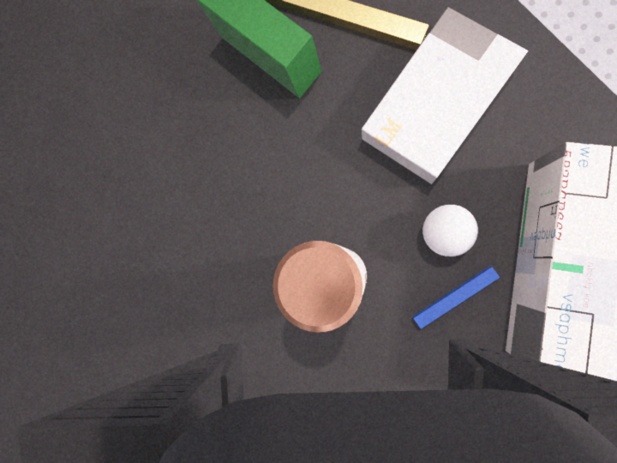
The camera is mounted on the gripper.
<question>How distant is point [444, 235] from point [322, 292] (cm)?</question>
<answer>13</answer>
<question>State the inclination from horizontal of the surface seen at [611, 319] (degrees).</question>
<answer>0</answer>
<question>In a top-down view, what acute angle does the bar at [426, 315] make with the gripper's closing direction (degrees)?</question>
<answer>33</answer>
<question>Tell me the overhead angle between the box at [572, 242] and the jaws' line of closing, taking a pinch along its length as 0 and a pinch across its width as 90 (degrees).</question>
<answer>80</answer>
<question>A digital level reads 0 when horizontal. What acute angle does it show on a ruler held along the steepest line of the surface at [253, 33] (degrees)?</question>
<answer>0</answer>
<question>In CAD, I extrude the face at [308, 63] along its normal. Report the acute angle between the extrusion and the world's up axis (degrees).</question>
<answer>90</answer>
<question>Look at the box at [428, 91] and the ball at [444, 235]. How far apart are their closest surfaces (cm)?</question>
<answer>2</answer>
